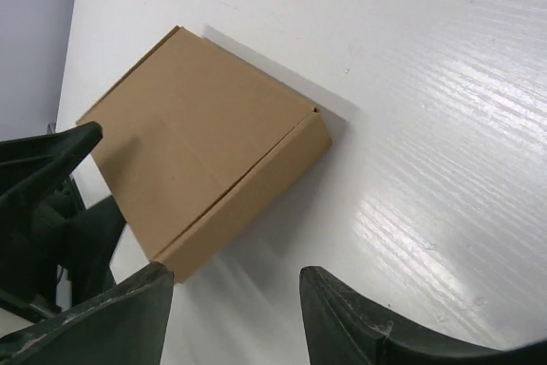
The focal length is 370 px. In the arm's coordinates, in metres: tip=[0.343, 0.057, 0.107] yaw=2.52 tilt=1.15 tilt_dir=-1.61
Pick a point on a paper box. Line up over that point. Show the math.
Paper box: pixel (200, 143)
Going straight down, the gripper lands at: (372, 258)
Offset right in the image ≈ -0.093 m
Offset up in the image ≈ 0.073 m
Image right, in the arm's axes = (cos(yaw), sin(yaw)) = (cos(2.52), sin(2.52)) = (-0.813, 0.582)
Image up, in the arm's axes = (-sin(yaw), cos(yaw)) = (-0.582, -0.813)
Move = offset right × image right + offset up × image up = -0.093 × (-0.813, 0.582) + 0.073 × (-0.582, -0.813) = (0.033, -0.113) m
Target = tip + move = (0.343, 0.057) + (0.033, -0.113) = (0.376, -0.056) m
Length of the move = √(0.033² + (-0.113)²) = 0.118 m
Lined up to begin with (within 0.02 m)? 0.118 ≥ 0.02, so no
